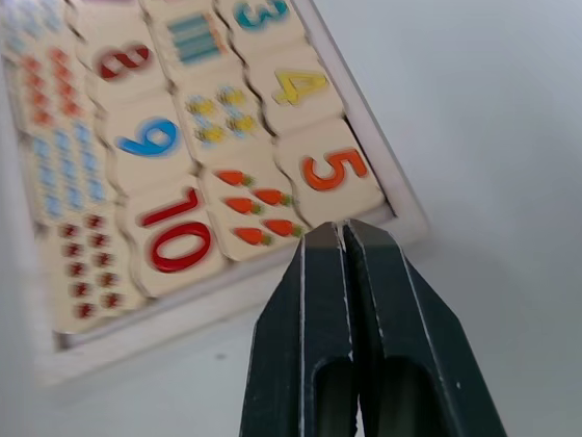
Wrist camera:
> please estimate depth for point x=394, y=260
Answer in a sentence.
In this image, the depth of point x=394, y=260 is roughly 3.0 inches.
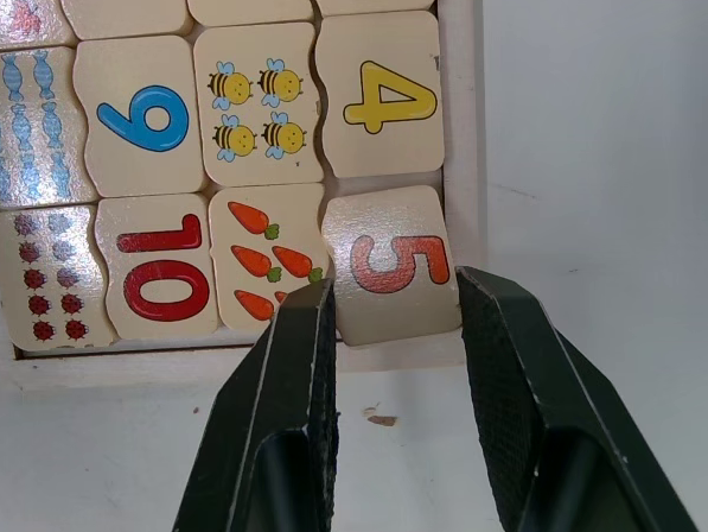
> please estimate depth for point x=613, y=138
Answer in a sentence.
In this image, the depth of point x=613, y=138 is roughly 4.4 inches.
